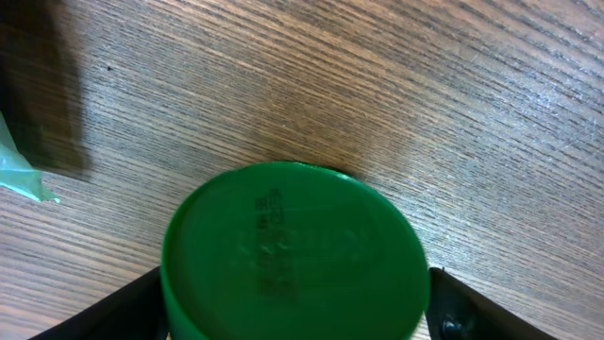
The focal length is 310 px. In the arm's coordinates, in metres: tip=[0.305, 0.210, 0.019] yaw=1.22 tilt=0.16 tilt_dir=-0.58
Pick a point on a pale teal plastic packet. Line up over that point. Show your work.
Pale teal plastic packet: at (20, 176)
Going straight down, the gripper lands at: (301, 216)
Offset right in the picture ~ -0.090 m
Offset up in the picture ~ 0.026 m
Picture right, in the arm's axes = (cos(yaw), sin(yaw)) = (cos(1.22), sin(1.22)) = (0.344, 0.939)
Picture up, in the arm's axes = (-sin(yaw), cos(yaw)) = (-0.939, 0.344)
Move = offset right * picture right + offset up * picture up = -0.090 * (0.344, 0.939) + 0.026 * (-0.939, 0.344) = (-0.055, -0.076) m
Target = tip + move = (0.305, 0.210) + (-0.055, -0.076) = (0.250, 0.134) m
Distance to move = sqrt((-0.055)**2 + (-0.076)**2) = 0.094 m
Lined up before moving (within 0.02 m)? 0.094 >= 0.02, so no
